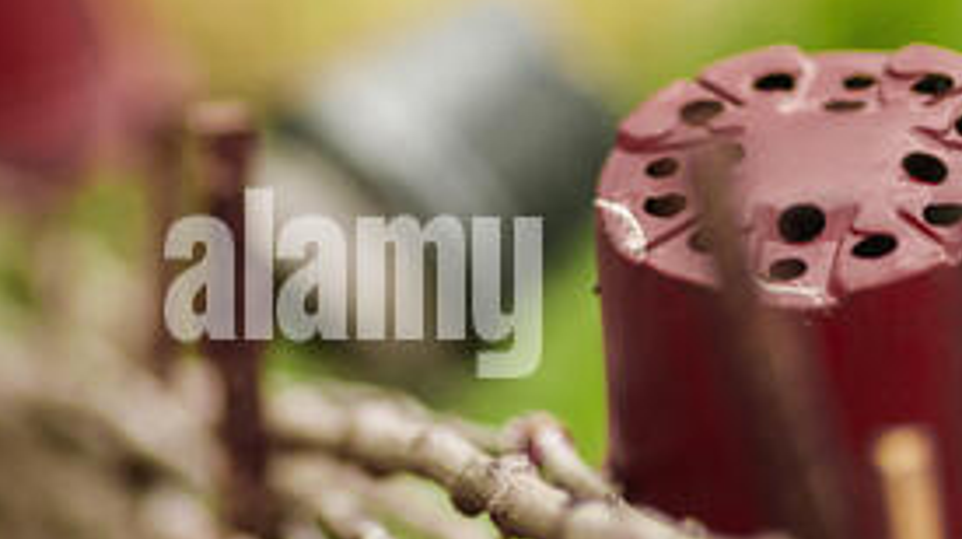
Operator: Width of the grey container in background seen at <446, 134> please. (in centimeters)
Robot: ~11.8 cm
Operator: Which lies at the greater depth: the red plastic post cap seen at <823, 264> or the grey container in background seen at <446, 134>?
Robot: the grey container in background
